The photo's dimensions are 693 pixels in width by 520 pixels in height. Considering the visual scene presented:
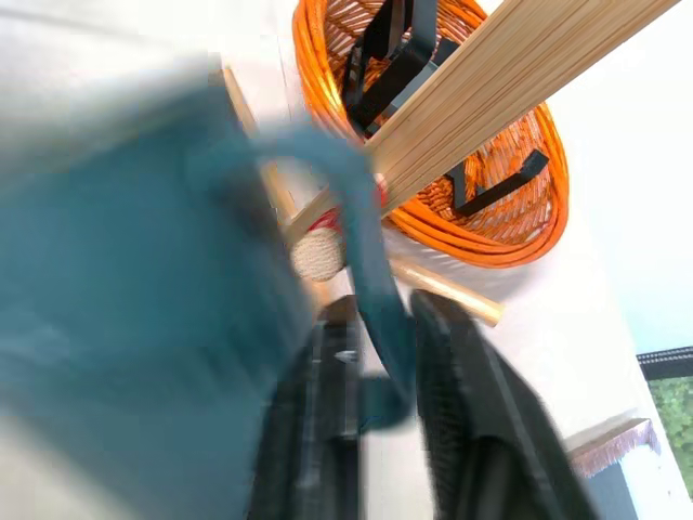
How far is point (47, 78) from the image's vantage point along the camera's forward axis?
20.3 cm

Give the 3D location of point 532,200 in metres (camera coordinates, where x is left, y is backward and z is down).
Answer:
(-0.154, -0.341, -0.047)

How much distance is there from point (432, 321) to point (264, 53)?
260 mm

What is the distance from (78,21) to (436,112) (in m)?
0.22

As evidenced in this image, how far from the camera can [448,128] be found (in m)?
0.12

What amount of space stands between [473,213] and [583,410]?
0.643 feet

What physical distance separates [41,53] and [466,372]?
25.2 cm

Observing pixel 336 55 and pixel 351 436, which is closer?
pixel 351 436

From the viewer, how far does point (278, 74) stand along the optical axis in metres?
0.28

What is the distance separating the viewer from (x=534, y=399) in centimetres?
6.8

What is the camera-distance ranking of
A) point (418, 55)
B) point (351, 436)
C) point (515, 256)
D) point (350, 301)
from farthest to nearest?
point (515, 256) > point (418, 55) > point (350, 301) > point (351, 436)

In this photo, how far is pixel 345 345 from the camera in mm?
76

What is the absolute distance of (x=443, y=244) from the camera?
255mm

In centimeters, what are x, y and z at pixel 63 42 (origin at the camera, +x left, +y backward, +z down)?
(14.3, -21.8, -11.2)

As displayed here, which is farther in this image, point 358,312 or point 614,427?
point 614,427

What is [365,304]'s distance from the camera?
9.3cm

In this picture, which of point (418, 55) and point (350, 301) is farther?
point (418, 55)

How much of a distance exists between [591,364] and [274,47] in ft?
1.23

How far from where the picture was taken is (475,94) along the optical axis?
0.11 metres

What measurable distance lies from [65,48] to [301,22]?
0.407 ft

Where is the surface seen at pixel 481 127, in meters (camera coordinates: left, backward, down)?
(-0.039, -0.118, -0.037)

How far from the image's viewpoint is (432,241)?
0.25m

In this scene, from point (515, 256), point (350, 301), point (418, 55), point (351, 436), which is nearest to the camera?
point (351, 436)
